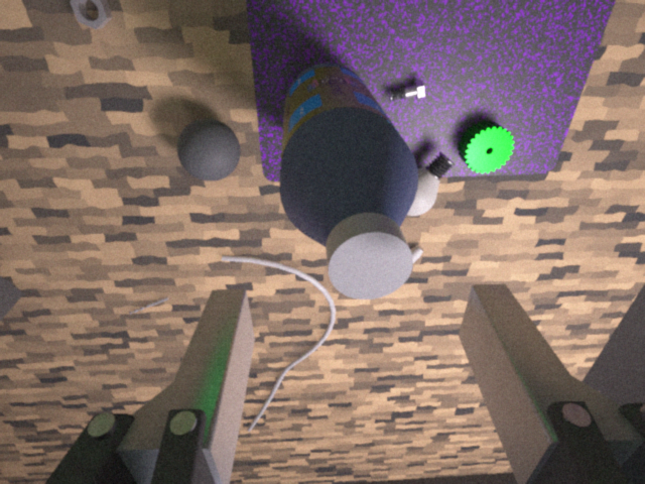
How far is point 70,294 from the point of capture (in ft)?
1.278

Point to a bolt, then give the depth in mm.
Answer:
[409,92], 288 mm

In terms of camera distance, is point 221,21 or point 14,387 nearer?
point 221,21

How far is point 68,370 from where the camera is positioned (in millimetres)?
454

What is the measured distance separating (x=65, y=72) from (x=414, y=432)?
2.005 feet

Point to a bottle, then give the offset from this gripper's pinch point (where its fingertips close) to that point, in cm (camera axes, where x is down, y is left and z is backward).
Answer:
(348, 179), offset (-4.6, 0.0, -3.9)

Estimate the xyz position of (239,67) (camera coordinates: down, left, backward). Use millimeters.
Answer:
(-129, 61, -280)

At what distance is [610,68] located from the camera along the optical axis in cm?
29.8

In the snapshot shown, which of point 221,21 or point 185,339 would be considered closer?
point 221,21

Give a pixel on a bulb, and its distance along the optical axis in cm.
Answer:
(429, 184), 30.9 cm

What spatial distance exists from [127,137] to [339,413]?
443 millimetres

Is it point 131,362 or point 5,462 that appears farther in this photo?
point 5,462

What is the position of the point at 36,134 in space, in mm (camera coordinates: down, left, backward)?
(-84, 224, -298)

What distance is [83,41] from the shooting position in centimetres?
26.5

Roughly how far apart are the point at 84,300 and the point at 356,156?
0.368 metres

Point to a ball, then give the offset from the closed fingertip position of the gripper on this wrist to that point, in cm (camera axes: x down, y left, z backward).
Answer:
[209,149], offset (-8.6, 9.0, -15.7)

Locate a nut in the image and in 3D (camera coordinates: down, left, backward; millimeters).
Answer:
(87, 18), at (-147, 155, -251)

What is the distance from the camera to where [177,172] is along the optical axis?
32.3 centimetres

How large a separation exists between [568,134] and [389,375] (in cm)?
34.2

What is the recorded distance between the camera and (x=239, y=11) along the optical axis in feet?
0.855

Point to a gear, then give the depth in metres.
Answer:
(485,146), 0.307 metres

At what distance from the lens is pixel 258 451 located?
58.5 cm

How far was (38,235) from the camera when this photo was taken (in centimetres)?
34.8
